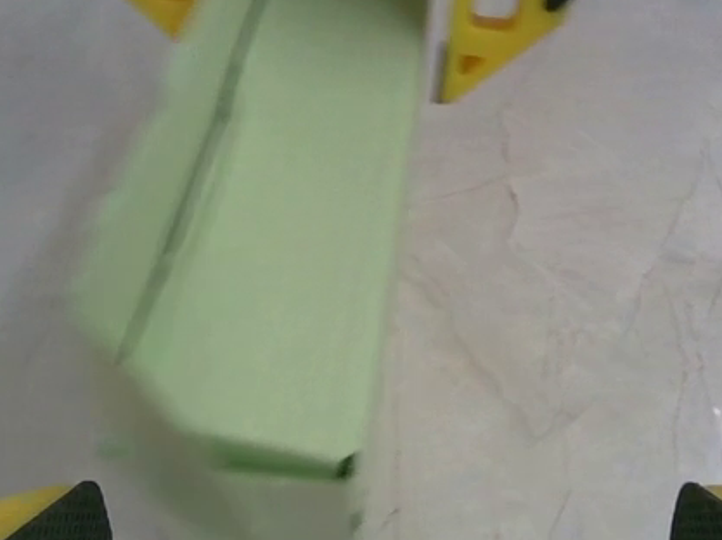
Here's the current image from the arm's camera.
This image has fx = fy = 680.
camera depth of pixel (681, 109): 28.4 centimeters.
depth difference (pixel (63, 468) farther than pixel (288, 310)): 9.2 centimeters.
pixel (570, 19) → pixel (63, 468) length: 28.5 centimeters.
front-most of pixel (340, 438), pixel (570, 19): Pixel (340, 438).
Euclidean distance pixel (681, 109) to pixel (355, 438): 24.7 centimeters.
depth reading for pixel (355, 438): 10.2 centimeters.
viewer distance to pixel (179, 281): 11.3 centimeters.
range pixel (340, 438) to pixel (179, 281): 3.8 centimeters.
